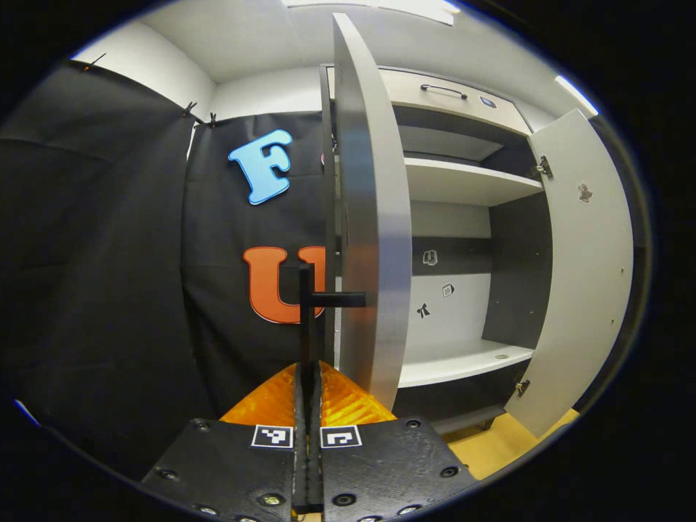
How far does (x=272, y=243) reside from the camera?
2.580 ft

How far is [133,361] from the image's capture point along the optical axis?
40.2 centimetres

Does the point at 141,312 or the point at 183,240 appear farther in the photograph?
the point at 183,240

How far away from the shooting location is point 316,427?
0.07 metres

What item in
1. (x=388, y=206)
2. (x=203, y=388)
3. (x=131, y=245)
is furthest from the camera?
(x=203, y=388)

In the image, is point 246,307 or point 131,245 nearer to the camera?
point 131,245

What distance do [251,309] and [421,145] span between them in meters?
0.83

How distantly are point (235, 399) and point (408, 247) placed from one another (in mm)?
1083

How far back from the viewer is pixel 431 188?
48.6 cm

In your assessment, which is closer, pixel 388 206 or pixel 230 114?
pixel 388 206

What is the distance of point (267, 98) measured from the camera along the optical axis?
1029mm

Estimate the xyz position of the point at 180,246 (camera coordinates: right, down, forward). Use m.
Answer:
(-0.598, -0.062, 0.679)

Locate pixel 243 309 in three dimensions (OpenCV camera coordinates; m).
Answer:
(-0.375, 0.200, 0.761)

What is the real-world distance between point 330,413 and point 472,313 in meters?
0.71

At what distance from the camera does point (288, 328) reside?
0.78m

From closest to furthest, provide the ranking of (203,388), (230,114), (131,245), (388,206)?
(388,206)
(131,245)
(203,388)
(230,114)

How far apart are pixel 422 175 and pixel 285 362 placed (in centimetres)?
82.1

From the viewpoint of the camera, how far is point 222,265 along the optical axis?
0.74m

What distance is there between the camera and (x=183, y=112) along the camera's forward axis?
0.56 m

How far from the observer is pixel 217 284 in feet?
2.40

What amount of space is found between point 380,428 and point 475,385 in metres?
0.80

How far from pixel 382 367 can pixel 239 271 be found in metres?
0.77

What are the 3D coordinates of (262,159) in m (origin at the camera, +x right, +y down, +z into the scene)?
(-0.319, -0.455, 0.778)
